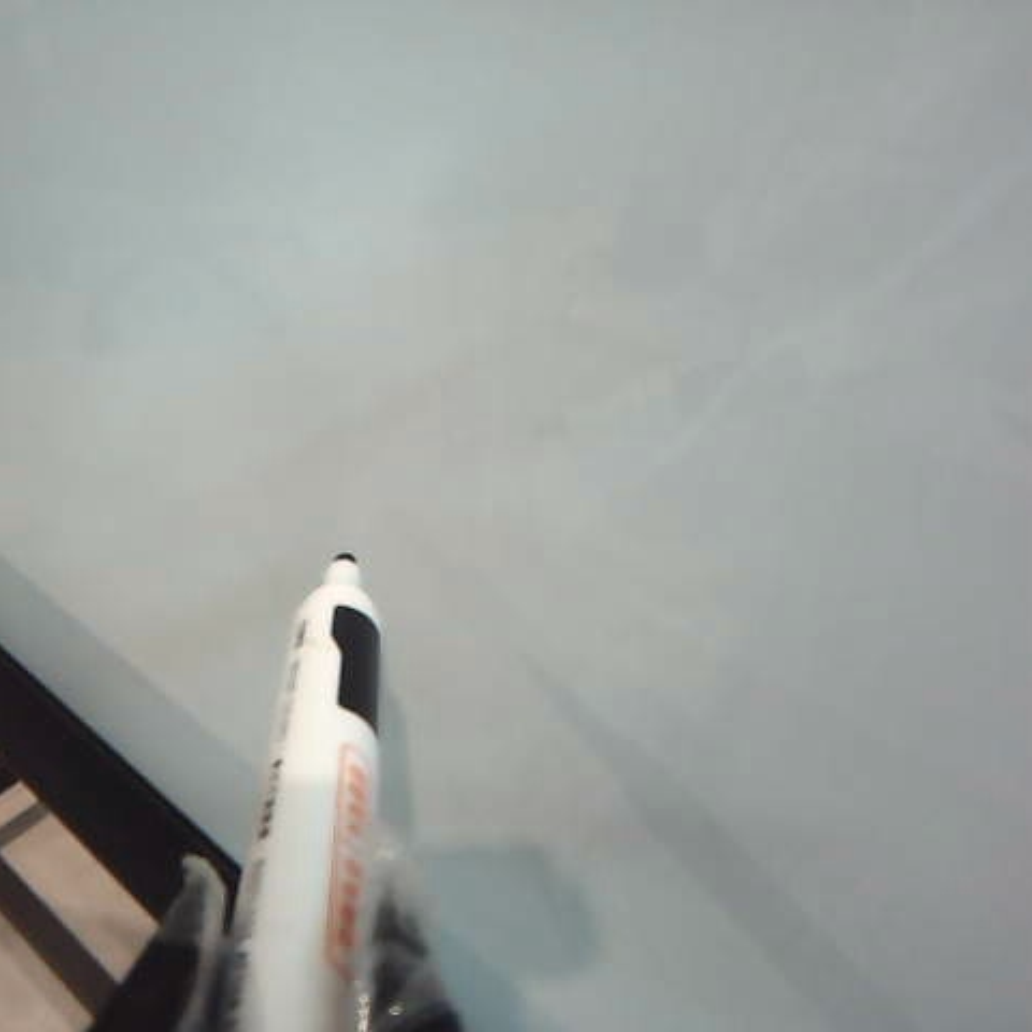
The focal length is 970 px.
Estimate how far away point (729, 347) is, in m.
0.156
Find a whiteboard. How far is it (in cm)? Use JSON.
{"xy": [633, 323], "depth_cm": 16.7}
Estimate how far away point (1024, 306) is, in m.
0.126
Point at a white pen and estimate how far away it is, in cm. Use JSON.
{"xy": [302, 891], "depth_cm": 9.8}
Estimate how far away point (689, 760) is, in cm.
19.8
